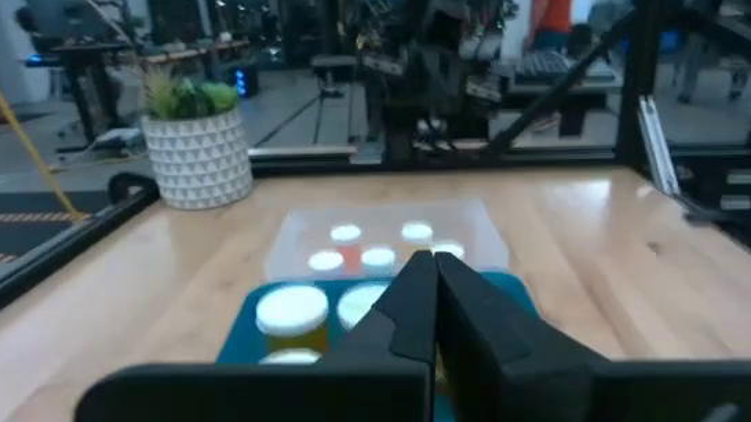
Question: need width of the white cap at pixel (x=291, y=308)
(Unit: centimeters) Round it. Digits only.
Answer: 4

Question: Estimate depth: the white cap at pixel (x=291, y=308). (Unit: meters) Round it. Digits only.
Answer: 0.28

